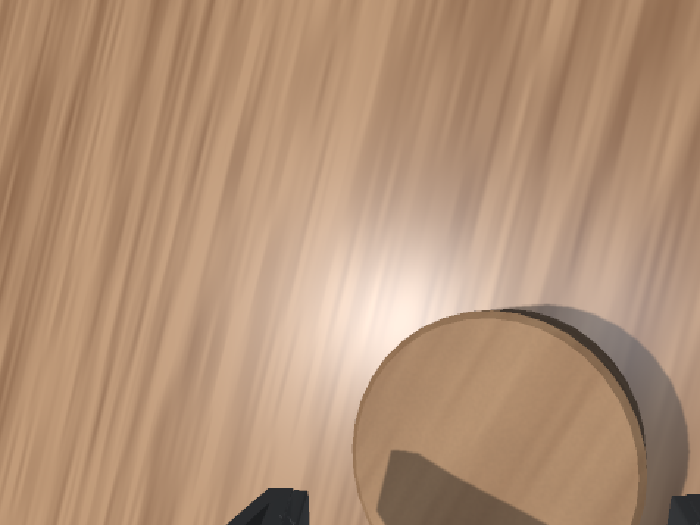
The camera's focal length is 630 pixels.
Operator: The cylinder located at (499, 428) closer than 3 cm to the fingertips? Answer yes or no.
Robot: Yes
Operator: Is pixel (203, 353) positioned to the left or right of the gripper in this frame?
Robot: left
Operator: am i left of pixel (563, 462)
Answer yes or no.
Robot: Yes
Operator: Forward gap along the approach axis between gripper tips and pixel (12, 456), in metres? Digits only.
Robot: 0.070
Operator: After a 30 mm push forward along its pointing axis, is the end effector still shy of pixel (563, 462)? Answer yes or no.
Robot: No
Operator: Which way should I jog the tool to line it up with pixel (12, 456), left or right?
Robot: left
